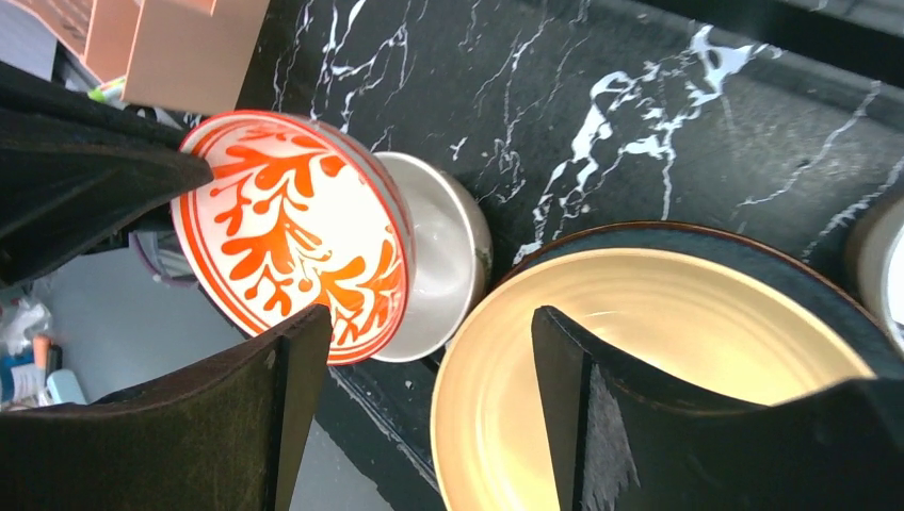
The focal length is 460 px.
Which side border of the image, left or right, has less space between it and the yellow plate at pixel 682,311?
right

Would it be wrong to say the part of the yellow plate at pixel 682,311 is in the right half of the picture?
no

